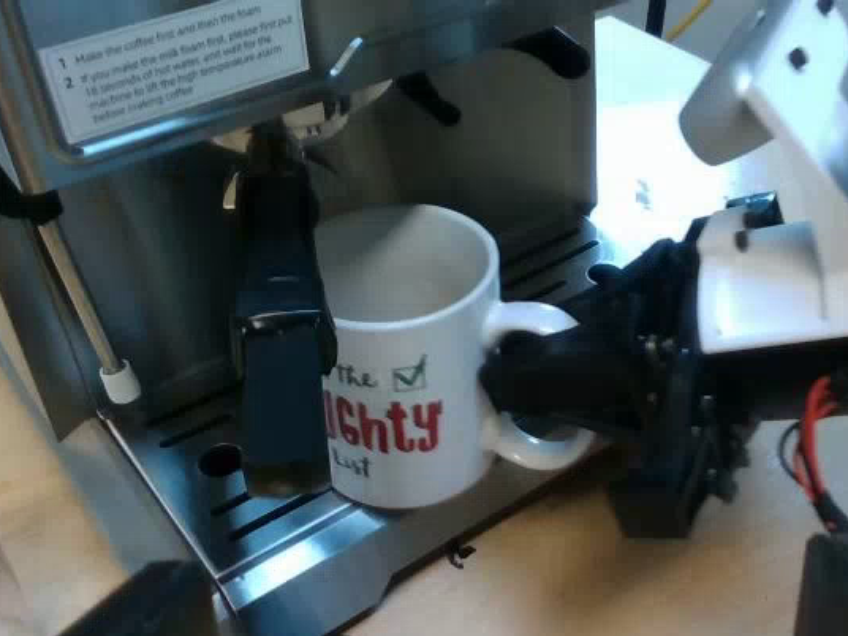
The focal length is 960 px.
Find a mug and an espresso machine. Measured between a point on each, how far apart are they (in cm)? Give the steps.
Mug: pixel (416, 431), depth ≈ 35.5 cm
Espresso machine: pixel (159, 149), depth ≈ 25.5 cm
Difference across the image ≈ 9.9 cm
Depth difference = 35.5 - 25.5 = 10.0 cm
Straight-line distance = √(difference across the image² + depth difference²) = √(9.9² + 10.0²) = 14.1 cm
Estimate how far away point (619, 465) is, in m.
0.482
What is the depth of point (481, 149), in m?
0.476
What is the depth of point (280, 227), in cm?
28.2
